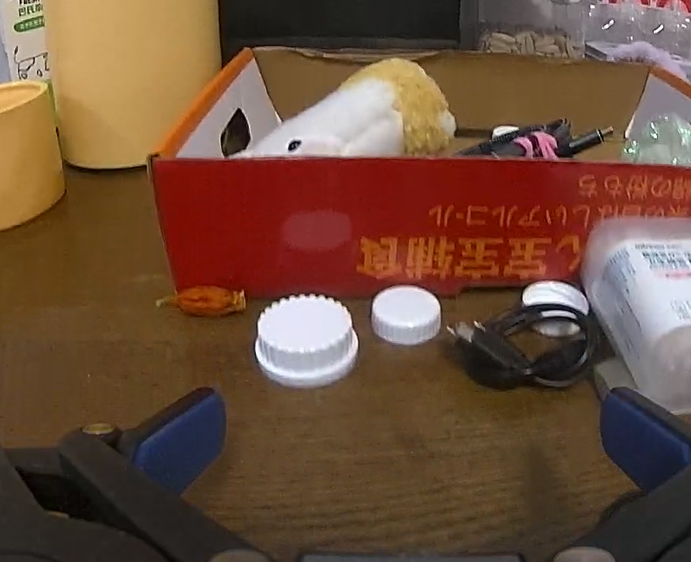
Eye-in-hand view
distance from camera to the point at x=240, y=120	0.358m
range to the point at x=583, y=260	0.249m
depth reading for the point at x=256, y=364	0.236m
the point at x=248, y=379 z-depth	0.228m
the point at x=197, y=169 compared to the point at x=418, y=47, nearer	the point at x=197, y=169
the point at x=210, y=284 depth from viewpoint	0.265m
